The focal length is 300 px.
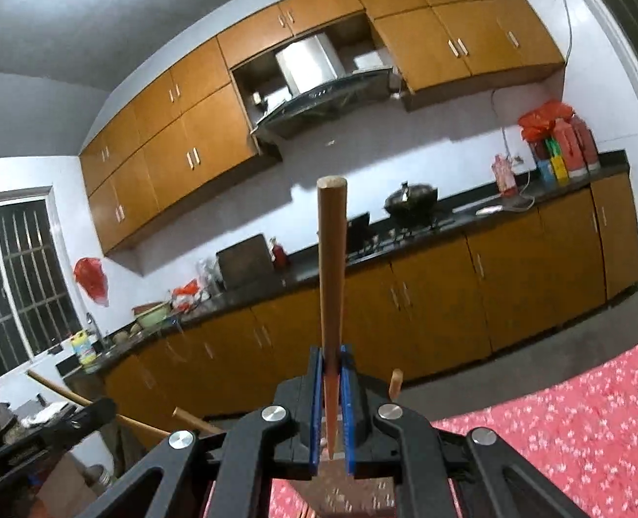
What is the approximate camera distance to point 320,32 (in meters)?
1.45

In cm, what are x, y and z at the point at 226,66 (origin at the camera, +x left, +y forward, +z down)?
(58.7, 154.2, -120.8)

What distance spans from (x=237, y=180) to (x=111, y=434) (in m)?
1.89

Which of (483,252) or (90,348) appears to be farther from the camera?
(90,348)

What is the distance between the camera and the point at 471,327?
1.33 m

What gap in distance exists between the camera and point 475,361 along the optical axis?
1.42m

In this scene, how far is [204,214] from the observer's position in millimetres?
2178

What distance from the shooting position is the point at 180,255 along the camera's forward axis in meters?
2.29

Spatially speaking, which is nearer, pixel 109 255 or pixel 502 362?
pixel 502 362

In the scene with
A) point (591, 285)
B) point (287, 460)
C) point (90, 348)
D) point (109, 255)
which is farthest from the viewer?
point (109, 255)

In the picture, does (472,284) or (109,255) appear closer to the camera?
(472,284)

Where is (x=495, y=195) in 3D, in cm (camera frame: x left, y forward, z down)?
(-109.4, 163.5, -41.4)

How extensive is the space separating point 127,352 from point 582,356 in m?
2.47

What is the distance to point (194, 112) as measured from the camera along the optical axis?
1.64 meters

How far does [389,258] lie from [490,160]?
1.05 meters

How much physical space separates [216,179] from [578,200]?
2.03 m

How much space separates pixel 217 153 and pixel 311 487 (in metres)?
1.75

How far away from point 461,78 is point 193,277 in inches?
91.20

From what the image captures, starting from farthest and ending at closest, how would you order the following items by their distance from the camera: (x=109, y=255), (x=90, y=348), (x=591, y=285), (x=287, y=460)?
(x=109, y=255)
(x=90, y=348)
(x=591, y=285)
(x=287, y=460)

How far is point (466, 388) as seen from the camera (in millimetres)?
1264

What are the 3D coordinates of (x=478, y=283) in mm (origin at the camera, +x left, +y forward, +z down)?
(-751, 1283, 106)

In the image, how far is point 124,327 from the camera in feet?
6.71

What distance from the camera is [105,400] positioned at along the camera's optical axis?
16.7 centimetres
